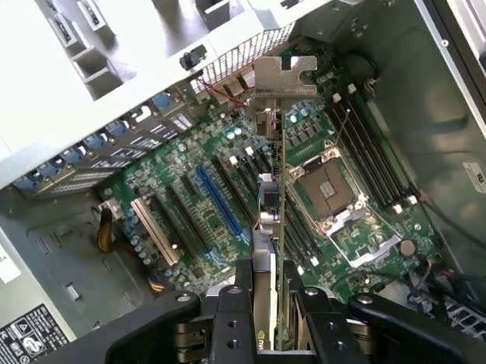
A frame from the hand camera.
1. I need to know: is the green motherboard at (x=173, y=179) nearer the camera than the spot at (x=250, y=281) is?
no
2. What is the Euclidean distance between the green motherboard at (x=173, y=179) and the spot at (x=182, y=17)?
19.2cm
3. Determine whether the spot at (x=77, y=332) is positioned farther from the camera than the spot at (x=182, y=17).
no
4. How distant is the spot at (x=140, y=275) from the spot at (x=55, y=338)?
13.8cm
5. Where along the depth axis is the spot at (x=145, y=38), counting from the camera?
36.0cm
